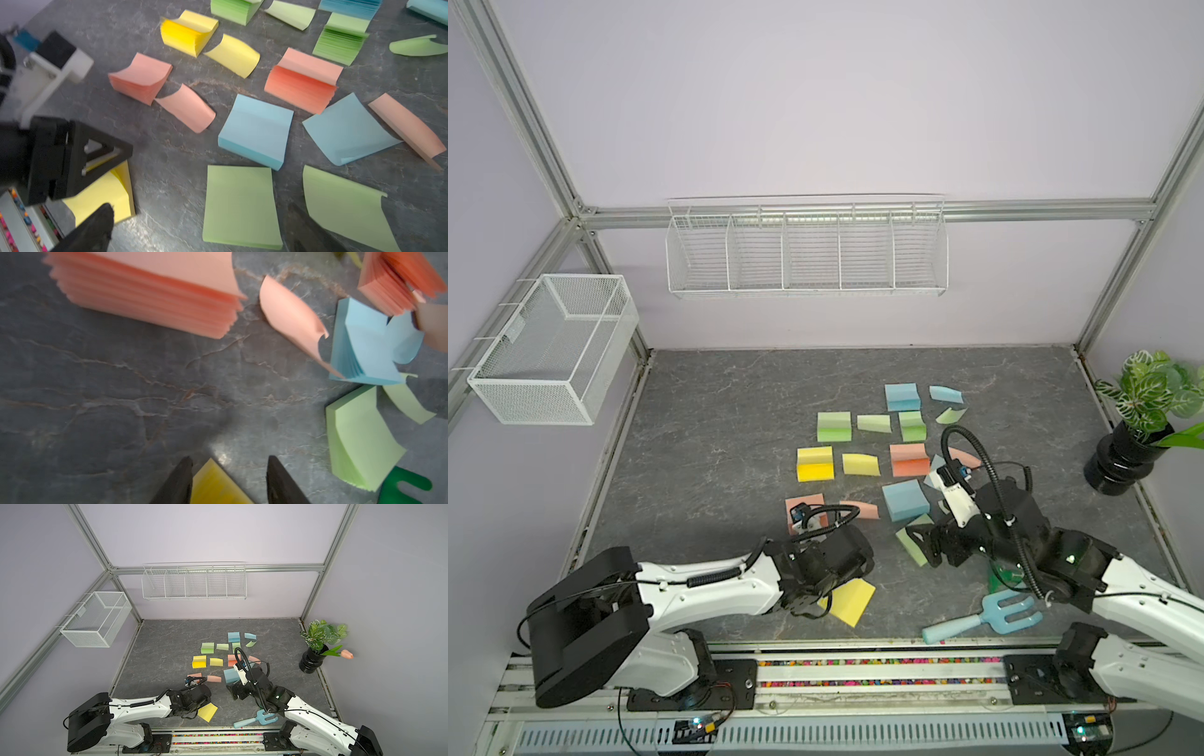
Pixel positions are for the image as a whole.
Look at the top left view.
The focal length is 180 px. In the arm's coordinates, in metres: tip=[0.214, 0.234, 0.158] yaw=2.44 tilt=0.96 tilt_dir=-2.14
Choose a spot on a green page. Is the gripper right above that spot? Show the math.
Green page: at (343, 212)
Where the gripper would land: (219, 214)
Offset right in the image ≈ 0.130 m
Offset up in the image ≈ 0.003 m
Image right, in the arm's axes = (cos(yaw), sin(yaw)) = (cos(2.44), sin(2.44)) = (-0.764, 0.645)
Image up, in the arm's axes = (-sin(yaw), cos(yaw)) = (-0.645, -0.764)
Move = offset right · image right + offset up · image up = 0.130 · (-0.764, 0.645) + 0.003 · (-0.645, -0.764) = (-0.101, 0.082) m
Goal = tip + move = (0.214, 0.234) + (-0.101, 0.082) = (0.113, 0.316) m
Length of the move = √((-0.101)² + 0.082²) = 0.130 m
Lined up (within 0.02 m)? 0.130 ≥ 0.02, so no
